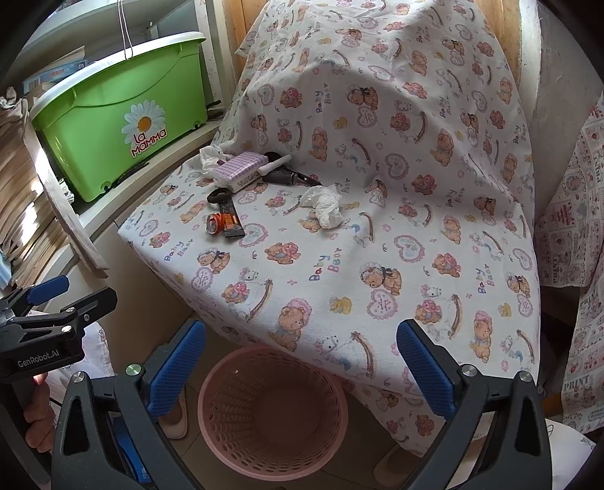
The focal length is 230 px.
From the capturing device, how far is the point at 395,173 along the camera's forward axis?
27.4 centimetres

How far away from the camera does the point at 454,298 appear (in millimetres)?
174

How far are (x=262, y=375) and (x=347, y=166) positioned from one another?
433 millimetres

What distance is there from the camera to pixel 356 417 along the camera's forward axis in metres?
0.425

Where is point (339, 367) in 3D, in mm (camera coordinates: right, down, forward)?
(29, 86, 160)

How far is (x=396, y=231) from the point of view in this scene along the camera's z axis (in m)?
0.235

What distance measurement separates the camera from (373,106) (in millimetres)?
225

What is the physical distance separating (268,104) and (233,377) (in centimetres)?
47.2

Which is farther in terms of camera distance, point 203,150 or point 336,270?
point 203,150

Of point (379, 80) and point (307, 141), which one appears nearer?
point (379, 80)

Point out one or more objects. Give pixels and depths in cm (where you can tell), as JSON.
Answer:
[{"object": "green La Mamma bin", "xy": [121, 124], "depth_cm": 31.1}, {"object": "draped table", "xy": [340, 271], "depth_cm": 19.8}, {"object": "pink mesh wastebasket", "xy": [273, 411]}, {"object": "orange wrapper", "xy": [216, 227], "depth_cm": 24.6}, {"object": "lilac checked tissue pack", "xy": [242, 170], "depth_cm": 29.7}]

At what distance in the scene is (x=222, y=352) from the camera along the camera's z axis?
0.578m

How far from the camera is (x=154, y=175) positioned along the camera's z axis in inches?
15.83

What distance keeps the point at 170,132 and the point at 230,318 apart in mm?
495

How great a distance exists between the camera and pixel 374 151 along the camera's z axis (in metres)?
0.269

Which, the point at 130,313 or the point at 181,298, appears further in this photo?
the point at 181,298

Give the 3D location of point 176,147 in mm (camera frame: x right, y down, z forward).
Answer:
(-293, -251, 445)

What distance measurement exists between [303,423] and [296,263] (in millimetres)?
446
